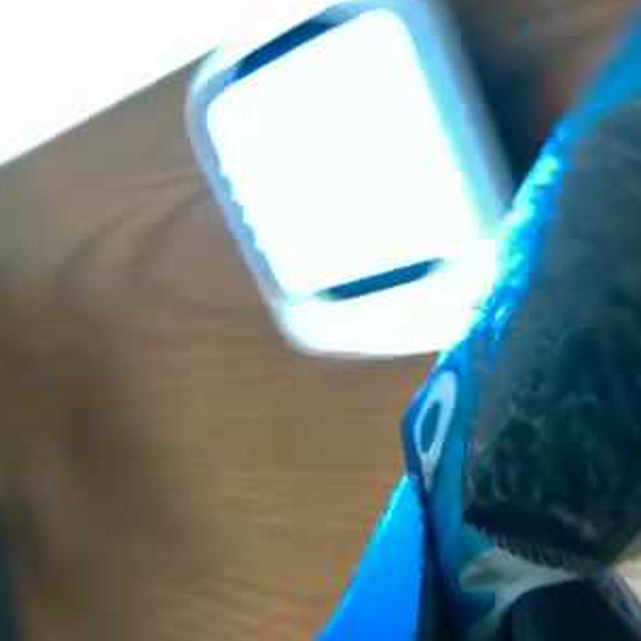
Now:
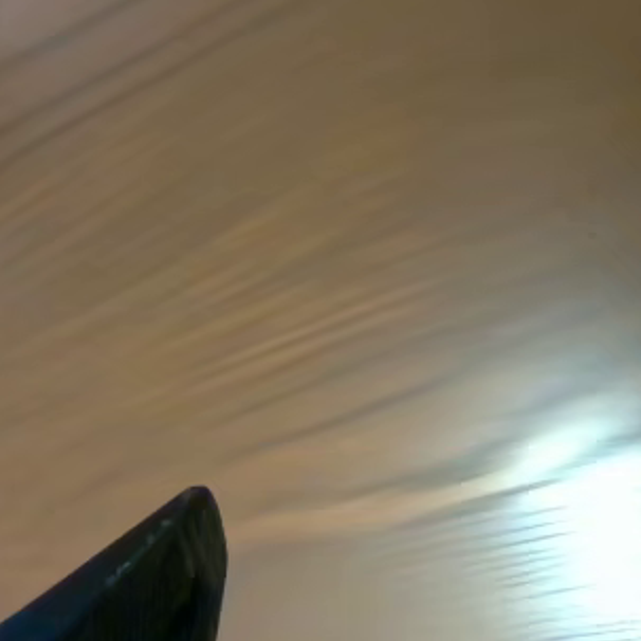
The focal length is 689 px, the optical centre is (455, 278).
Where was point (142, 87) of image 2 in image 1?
out of view
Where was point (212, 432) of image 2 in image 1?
out of view
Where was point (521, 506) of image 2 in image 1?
out of view
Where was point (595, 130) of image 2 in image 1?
out of view
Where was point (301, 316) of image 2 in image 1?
out of view
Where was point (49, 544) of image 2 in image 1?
out of view
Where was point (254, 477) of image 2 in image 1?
out of view
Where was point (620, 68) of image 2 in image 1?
out of view
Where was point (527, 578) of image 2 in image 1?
out of view
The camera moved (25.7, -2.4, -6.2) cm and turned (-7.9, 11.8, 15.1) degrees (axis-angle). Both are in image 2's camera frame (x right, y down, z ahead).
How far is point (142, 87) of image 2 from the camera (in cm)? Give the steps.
In image 1: out of view, so can't triangulate
Depth ≈ 24.6 cm
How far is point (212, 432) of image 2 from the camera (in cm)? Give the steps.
In image 1: out of view, so can't triangulate
Depth ≈ 28.1 cm
